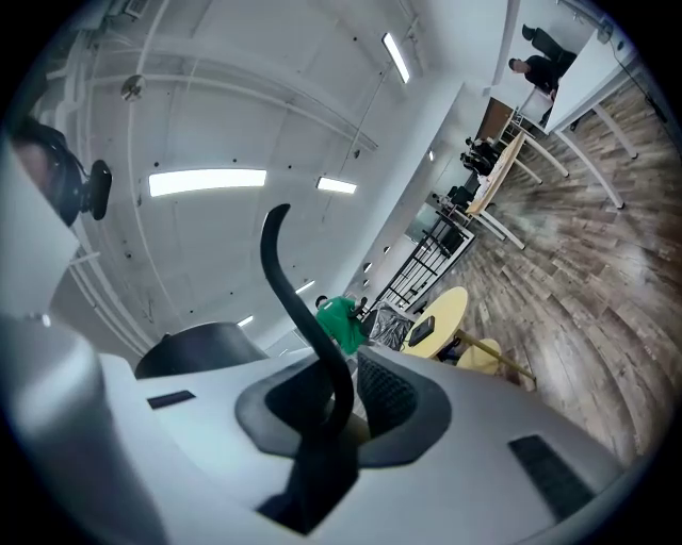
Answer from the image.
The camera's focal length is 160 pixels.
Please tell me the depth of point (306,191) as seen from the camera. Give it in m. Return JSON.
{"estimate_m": 3.45}

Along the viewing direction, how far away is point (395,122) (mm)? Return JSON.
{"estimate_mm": 3214}

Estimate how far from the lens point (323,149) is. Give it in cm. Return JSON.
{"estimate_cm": 289}

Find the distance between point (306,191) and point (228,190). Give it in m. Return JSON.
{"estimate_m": 1.74}

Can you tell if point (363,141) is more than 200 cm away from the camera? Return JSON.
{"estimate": true}

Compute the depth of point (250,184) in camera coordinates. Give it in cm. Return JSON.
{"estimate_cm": 157}

